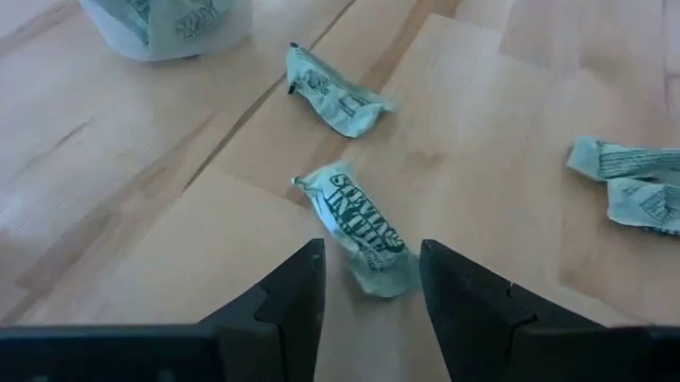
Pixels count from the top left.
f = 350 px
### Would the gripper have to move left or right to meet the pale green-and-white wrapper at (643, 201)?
Right

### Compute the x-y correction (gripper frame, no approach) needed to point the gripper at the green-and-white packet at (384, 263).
Right: 3 mm / down: 2 mm

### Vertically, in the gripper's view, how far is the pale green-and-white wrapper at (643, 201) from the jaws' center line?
Up: 11 mm

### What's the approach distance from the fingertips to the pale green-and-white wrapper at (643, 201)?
18 mm

